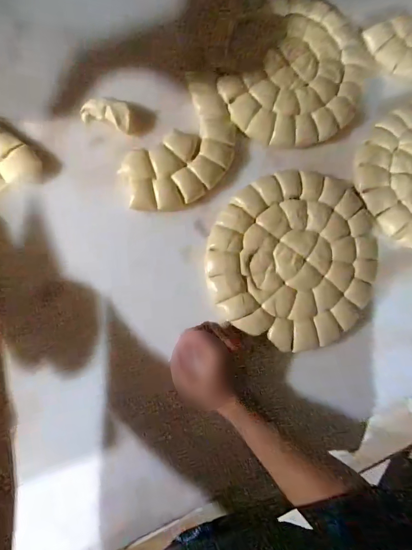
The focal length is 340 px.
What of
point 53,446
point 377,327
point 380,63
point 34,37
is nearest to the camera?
point 53,446

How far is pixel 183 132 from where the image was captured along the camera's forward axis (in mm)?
536

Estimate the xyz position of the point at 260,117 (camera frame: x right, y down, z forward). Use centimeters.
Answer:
(8.7, -25.1, 54.5)

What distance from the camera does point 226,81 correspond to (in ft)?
1.758

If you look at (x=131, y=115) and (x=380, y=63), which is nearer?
(x=131, y=115)

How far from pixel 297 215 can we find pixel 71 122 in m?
0.375

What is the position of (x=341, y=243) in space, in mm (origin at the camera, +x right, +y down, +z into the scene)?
(213, -50, 539)

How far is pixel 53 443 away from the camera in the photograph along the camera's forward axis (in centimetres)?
48.0

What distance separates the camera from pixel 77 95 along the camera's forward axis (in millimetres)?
527

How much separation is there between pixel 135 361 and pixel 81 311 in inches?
4.23

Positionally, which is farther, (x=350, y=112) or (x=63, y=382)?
(x=350, y=112)

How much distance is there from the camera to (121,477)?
491 mm

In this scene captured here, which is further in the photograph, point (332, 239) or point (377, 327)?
point (377, 327)

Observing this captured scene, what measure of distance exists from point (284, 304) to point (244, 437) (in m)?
0.193

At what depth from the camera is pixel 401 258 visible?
0.608 meters

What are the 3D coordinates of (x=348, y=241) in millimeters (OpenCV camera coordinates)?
(226, -54, 544)

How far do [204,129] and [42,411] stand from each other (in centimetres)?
48.0

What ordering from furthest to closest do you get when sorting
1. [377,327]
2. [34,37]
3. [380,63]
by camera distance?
[377,327] > [380,63] > [34,37]

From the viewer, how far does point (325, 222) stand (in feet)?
1.758

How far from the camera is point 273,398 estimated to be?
0.492 m

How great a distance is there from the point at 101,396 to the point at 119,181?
0.321 meters

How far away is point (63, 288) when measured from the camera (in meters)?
0.500

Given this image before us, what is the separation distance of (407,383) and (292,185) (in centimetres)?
50.2
